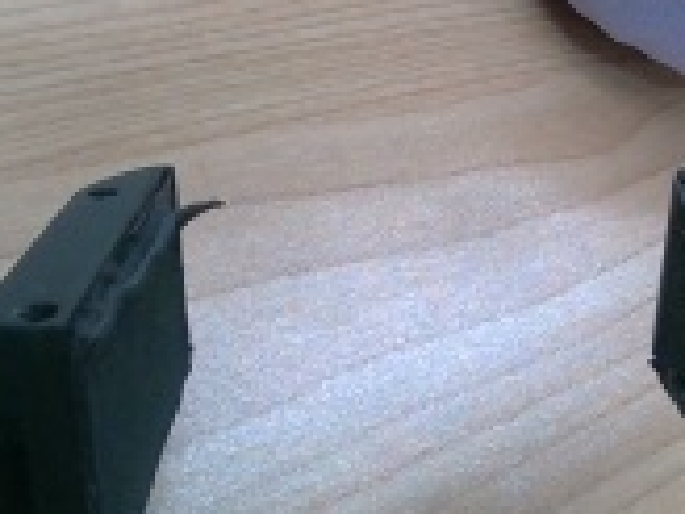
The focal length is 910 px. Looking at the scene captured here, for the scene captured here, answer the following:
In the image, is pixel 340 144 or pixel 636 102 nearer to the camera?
pixel 340 144

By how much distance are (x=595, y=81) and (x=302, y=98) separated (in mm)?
59

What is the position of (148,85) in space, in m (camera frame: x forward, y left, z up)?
(0.142, 0.030, 0.027)

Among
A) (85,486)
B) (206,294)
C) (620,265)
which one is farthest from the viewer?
(620,265)

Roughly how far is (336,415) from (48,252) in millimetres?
53

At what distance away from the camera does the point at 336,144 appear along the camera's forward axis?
0.479ft

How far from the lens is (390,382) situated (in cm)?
12.7

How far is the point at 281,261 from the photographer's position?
132 millimetres

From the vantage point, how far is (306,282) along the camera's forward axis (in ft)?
0.433

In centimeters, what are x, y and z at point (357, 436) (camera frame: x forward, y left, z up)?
(12.2, -0.2, -2.4)

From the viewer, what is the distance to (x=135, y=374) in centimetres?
8.4

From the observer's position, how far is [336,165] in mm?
144

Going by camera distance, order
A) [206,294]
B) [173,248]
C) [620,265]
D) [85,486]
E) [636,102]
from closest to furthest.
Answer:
1. [85,486]
2. [173,248]
3. [206,294]
4. [620,265]
5. [636,102]

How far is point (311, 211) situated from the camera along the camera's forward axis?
0.138 m

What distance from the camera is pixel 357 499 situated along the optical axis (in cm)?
11.8

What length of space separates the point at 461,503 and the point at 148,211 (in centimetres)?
6.0

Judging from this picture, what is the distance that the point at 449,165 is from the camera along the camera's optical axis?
150mm

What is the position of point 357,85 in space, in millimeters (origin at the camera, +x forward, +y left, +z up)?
(154, -3, 29)

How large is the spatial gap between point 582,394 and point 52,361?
0.287 ft

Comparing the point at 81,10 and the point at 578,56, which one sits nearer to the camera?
the point at 81,10

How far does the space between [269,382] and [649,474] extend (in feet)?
0.188

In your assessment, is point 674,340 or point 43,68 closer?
point 674,340
